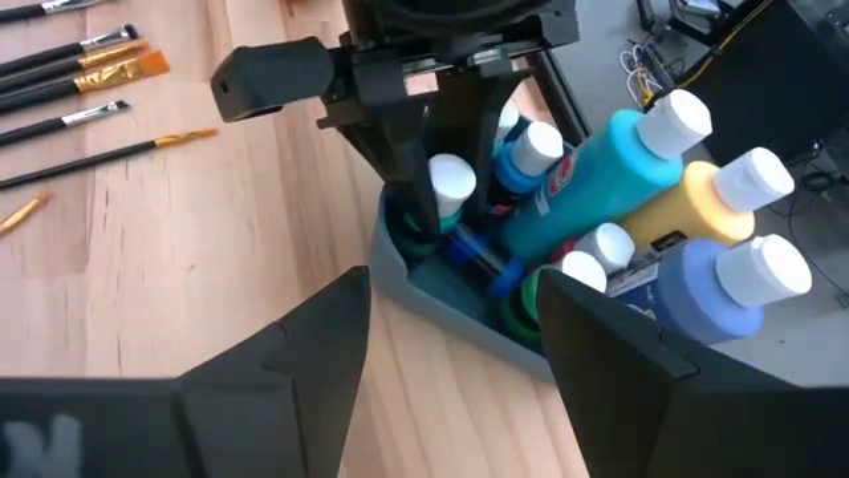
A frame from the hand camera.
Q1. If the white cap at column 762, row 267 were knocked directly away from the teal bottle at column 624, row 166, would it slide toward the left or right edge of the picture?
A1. right

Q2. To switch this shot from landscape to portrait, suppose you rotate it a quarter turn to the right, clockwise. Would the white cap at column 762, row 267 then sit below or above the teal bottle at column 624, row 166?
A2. below

